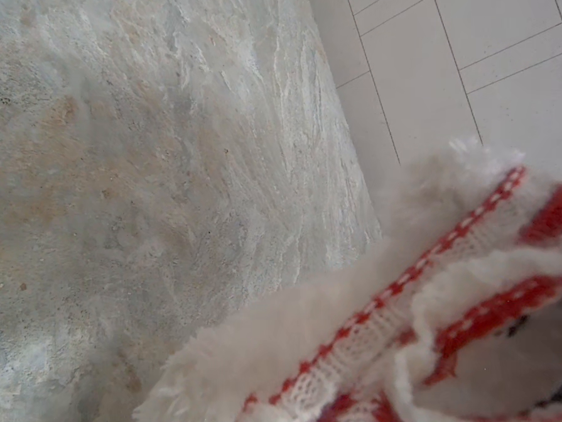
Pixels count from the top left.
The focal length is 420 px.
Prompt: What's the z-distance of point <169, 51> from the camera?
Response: The scene depth at point <169, 51> is 391 millimeters.

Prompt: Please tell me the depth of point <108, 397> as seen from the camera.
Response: Point <108, 397> is at a depth of 247 millimeters.

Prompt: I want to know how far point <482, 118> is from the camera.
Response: Point <482, 118> is at a depth of 728 millimeters.

